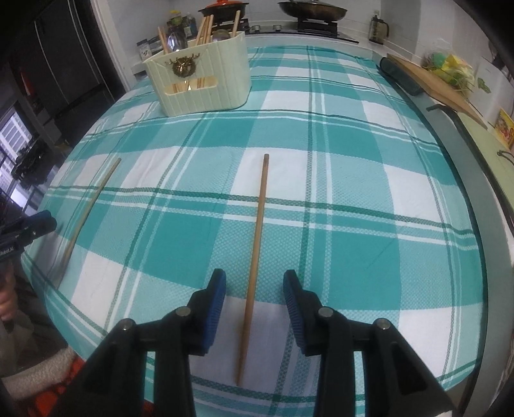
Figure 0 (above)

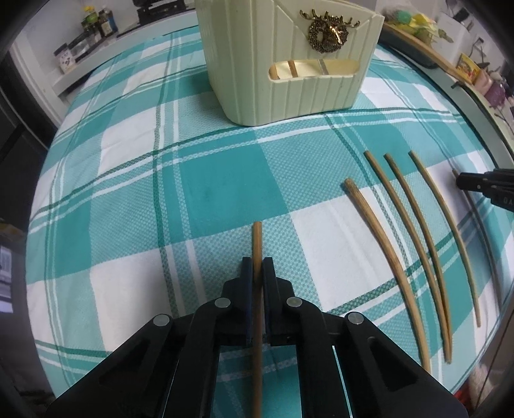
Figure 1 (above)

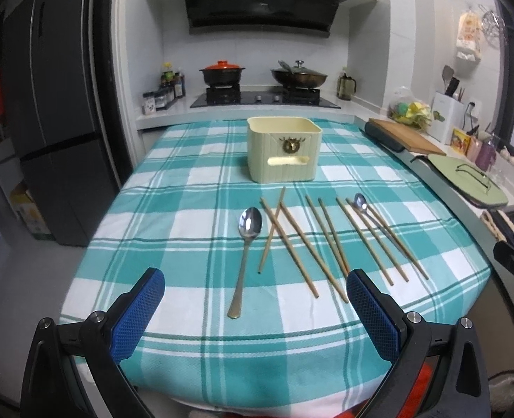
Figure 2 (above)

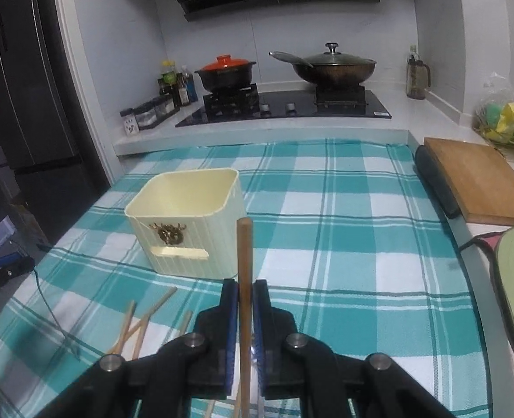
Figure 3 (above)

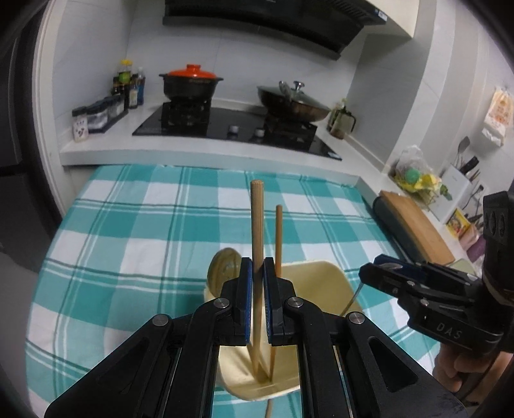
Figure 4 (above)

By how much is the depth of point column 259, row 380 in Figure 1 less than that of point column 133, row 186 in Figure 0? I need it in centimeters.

13.2 centimetres

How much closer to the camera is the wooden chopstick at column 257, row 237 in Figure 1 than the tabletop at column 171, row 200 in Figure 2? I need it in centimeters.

31.1 centimetres

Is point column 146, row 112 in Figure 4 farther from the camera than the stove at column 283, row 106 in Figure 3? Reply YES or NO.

NO

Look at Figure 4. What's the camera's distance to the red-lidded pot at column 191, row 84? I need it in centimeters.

55.1 centimetres

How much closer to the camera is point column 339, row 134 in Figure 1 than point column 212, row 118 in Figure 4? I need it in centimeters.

54.9 centimetres

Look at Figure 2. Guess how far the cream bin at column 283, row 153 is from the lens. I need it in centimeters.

45.9 centimetres

